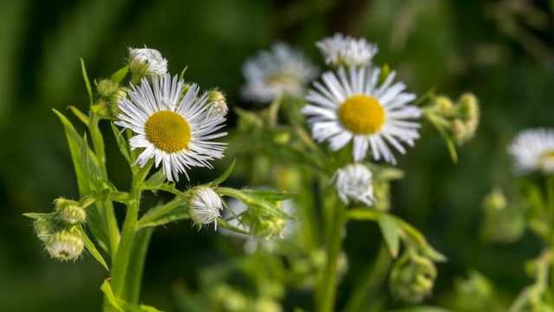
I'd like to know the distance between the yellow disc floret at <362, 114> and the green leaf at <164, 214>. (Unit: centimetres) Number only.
4.0

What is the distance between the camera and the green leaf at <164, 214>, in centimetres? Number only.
18.0

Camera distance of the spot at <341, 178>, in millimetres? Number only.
193

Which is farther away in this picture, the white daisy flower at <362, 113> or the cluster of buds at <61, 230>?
white daisy flower

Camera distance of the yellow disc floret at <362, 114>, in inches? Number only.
8.1

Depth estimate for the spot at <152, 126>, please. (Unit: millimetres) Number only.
171

